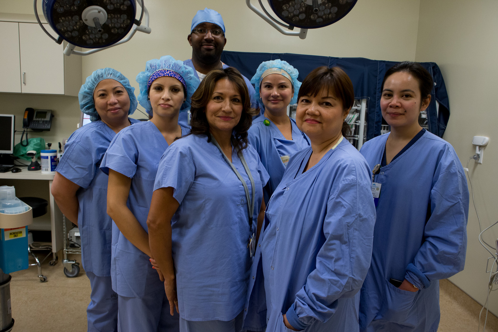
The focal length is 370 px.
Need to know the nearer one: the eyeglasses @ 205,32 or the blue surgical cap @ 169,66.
The blue surgical cap is nearer the lens.
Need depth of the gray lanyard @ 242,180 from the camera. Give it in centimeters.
I'd say 122.6 centimeters.
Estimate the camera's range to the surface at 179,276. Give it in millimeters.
Close to 1214 millimeters.
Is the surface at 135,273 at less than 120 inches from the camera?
Yes.
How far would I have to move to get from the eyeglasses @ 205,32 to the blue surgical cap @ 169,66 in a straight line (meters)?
0.531 meters
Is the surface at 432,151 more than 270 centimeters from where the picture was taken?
No.
